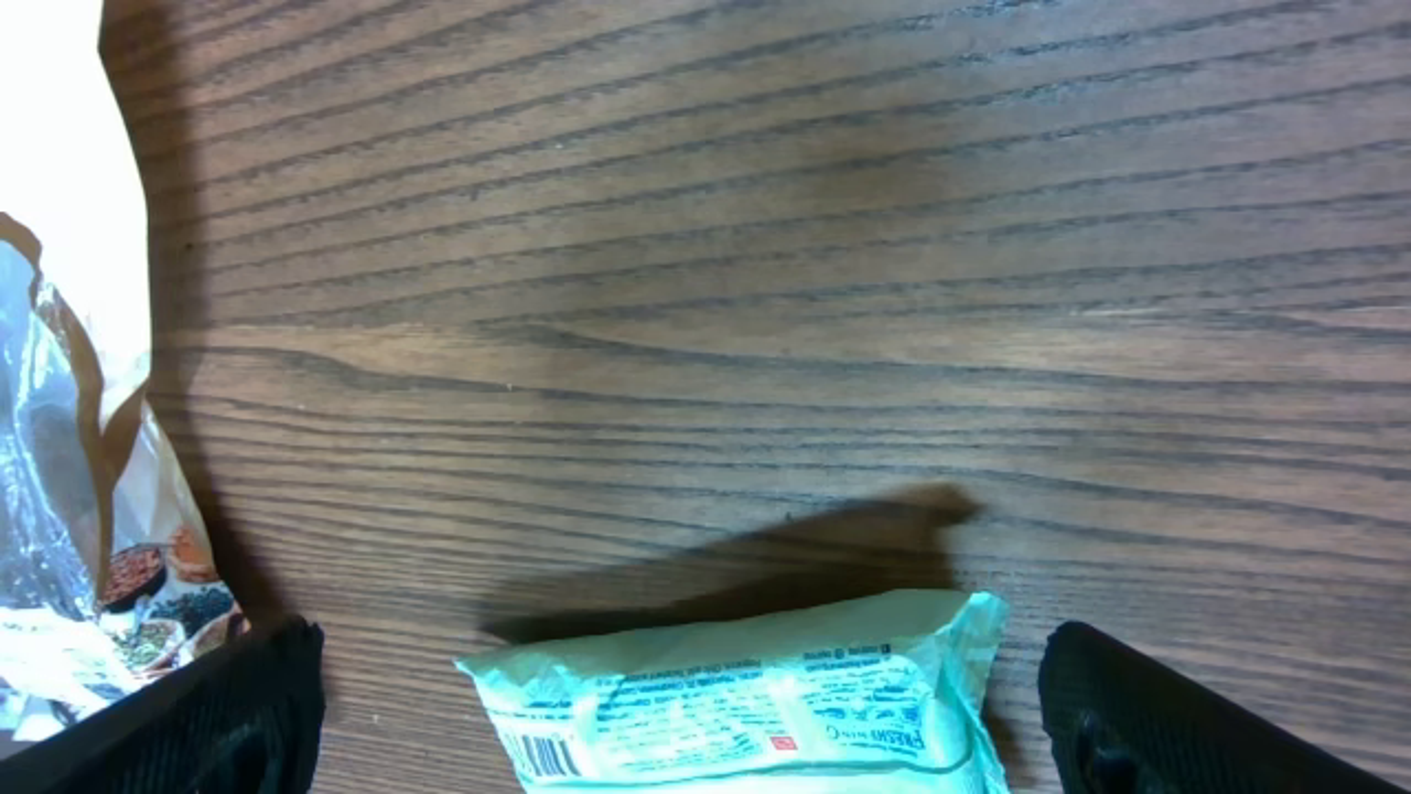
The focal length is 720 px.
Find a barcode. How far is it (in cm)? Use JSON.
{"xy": [541, 753], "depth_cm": 16.0}
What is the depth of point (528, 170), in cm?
14.4
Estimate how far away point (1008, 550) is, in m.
0.148
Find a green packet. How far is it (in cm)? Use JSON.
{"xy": [816, 702], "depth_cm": 13.9}
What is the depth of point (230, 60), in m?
0.150
